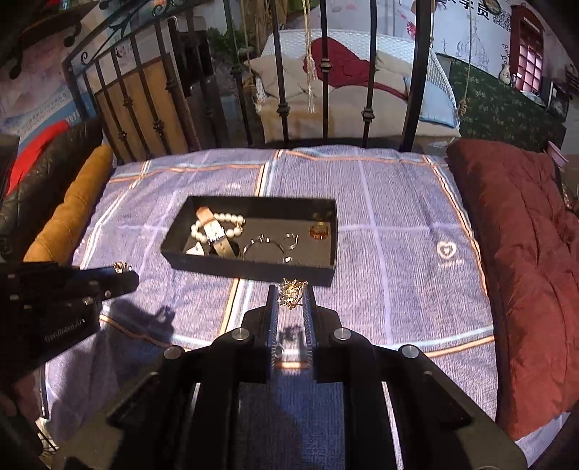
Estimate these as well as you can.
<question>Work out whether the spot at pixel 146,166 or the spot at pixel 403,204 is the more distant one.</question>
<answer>spot at pixel 146,166</answer>
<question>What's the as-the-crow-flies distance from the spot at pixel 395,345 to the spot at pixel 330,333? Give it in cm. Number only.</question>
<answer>15.5</answer>
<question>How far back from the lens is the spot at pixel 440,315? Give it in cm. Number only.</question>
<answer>19.2</answer>
